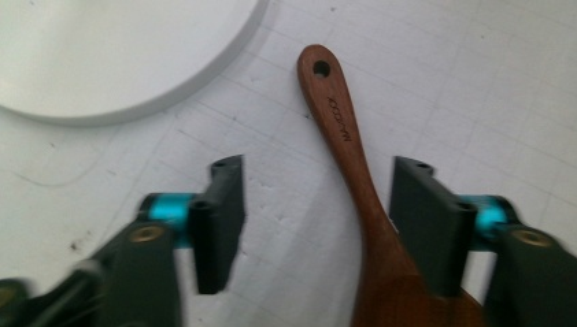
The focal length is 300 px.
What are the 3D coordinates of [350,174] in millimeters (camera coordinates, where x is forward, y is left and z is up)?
(150, -31, -6)

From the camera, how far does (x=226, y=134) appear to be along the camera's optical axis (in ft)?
0.537

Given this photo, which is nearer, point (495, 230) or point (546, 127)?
point (495, 230)

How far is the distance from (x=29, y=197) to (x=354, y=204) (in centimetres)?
17.3

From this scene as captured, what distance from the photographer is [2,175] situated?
161 millimetres

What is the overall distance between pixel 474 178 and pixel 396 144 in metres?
0.044

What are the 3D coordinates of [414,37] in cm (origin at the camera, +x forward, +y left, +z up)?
(17.2, -7.4, 7.4)

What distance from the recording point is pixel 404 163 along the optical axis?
0.099m

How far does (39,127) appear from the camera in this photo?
0.547 feet

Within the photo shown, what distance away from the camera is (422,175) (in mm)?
89

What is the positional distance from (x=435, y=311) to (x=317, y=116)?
102mm

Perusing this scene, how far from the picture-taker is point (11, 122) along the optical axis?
0.168 m

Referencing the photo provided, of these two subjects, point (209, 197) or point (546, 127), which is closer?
point (209, 197)

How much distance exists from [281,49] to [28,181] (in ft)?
0.516

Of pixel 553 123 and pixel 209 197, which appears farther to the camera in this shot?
pixel 553 123

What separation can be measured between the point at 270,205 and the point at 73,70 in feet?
0.427

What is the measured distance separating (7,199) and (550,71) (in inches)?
12.10

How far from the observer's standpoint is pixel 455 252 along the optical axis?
0.071m

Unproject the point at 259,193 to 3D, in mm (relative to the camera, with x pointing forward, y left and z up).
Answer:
(157, 15, -16)

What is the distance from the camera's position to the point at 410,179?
91mm

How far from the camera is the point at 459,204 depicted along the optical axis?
72 millimetres
